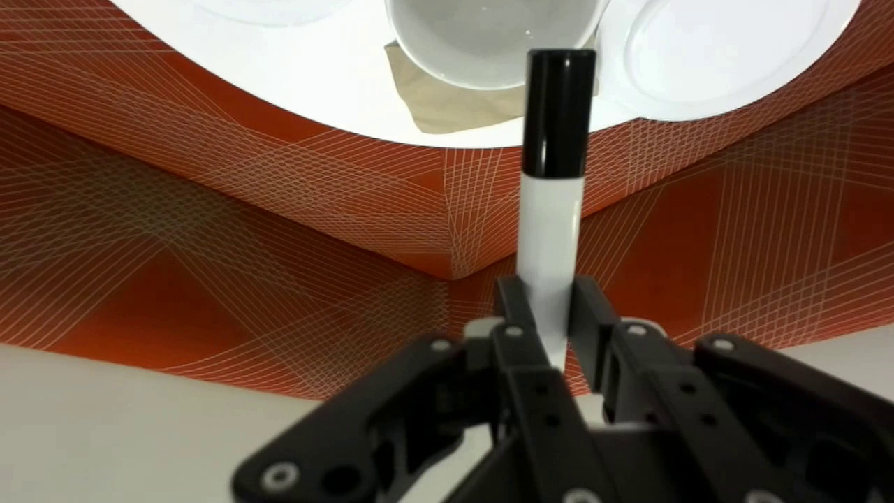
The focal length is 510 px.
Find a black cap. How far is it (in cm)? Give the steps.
Position in the image: (560, 67)
Endpoints: (554, 178), (562, 49)
Span in pixels = sqrt((562 - 554)^2 + (178 - 49)^2) = 129 px
Physical span ≈ 3.3 cm
Distance = focal length * physical span / span in pixels = 510 * 3.3 / 129 = 13.0 cm
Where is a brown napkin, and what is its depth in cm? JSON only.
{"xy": [451, 109], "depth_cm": 45.0}
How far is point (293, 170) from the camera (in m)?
0.952
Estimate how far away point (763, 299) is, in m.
0.844
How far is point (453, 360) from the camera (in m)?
0.117
